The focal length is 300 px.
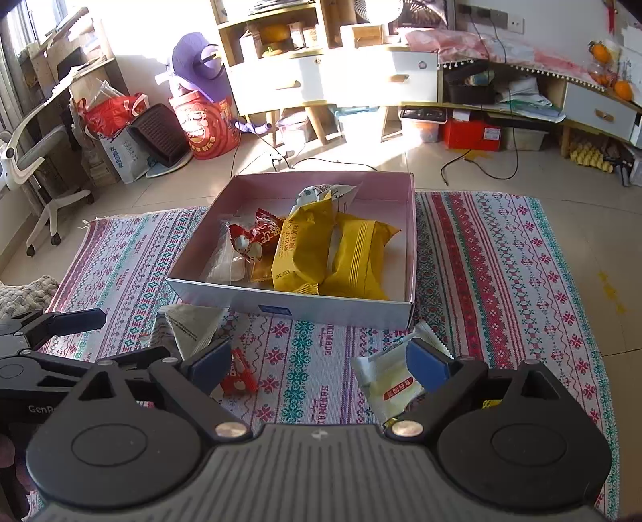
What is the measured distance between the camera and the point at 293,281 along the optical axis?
26.6cm

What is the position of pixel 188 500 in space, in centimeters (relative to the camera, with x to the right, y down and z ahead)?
(-2.1, 3.7, 3.4)

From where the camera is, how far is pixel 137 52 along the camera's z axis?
102.2cm

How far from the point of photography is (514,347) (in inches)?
9.02

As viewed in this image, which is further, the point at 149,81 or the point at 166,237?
the point at 149,81

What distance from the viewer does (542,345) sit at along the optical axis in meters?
0.221

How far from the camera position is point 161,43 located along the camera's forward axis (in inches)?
39.10

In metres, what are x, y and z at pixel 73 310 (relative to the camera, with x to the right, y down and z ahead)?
(-0.380, 0.058, 0.345)

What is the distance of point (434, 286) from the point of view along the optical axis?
0.943ft

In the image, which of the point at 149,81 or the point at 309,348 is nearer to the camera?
the point at 309,348

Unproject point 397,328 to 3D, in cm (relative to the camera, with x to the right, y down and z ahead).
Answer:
(7.2, 5.0, 26.1)

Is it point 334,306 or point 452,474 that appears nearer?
point 452,474

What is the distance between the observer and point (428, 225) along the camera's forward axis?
342 millimetres

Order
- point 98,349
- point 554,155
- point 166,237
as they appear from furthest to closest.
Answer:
point 554,155
point 166,237
point 98,349

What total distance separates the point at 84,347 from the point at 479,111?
1.295m

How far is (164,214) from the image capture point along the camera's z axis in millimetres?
451

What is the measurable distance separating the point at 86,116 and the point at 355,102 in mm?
1337

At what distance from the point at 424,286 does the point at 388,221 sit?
104 millimetres

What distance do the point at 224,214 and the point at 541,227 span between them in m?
0.428

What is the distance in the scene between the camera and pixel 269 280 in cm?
31.4

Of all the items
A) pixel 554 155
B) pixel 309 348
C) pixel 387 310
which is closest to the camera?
pixel 387 310

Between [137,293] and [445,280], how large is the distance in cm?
38.0

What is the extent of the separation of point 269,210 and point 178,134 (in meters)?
1.240
